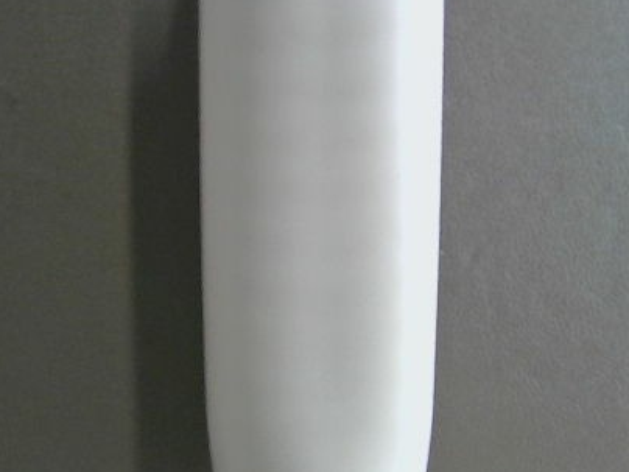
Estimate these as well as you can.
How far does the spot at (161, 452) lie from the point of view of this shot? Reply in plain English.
From the viewpoint of this photo, the spot at (161, 452) is 177 mm away.
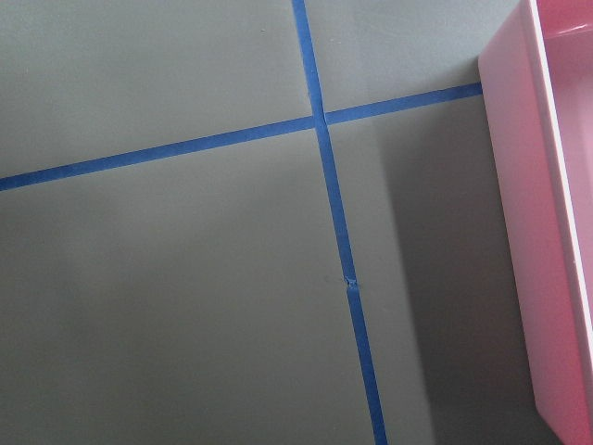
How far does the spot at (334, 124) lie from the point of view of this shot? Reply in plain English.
From the viewpoint of this photo, the spot at (334, 124) is 348 mm away.
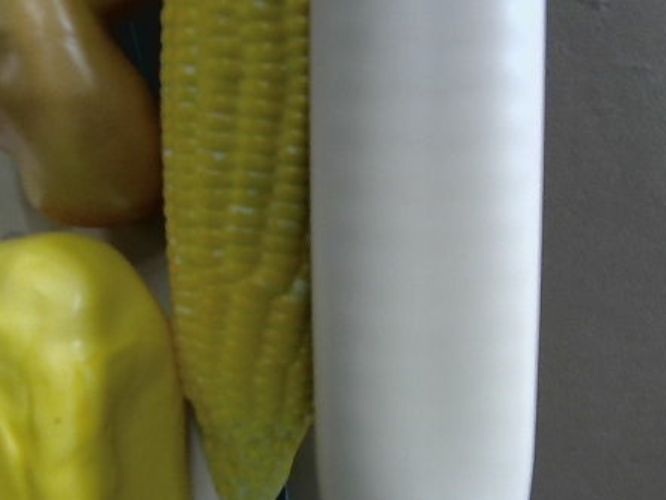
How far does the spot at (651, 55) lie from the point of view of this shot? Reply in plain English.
From the viewpoint of this photo, the spot at (651, 55) is 179 mm away.
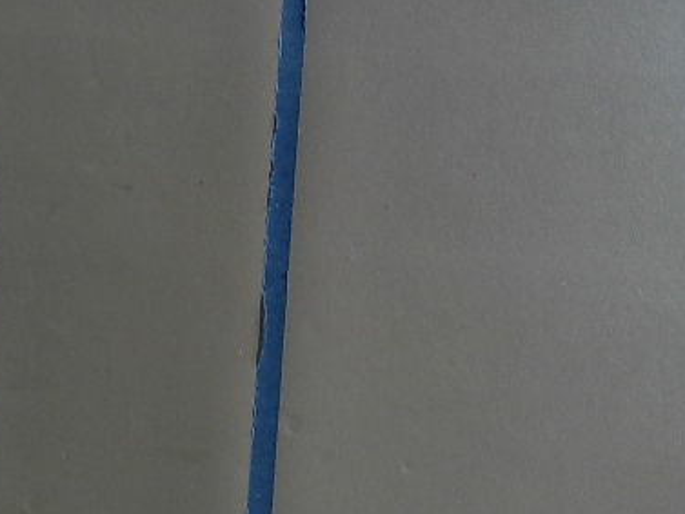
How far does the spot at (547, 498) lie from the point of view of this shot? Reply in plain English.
From the viewpoint of this photo, the spot at (547, 498) is 339 mm away.
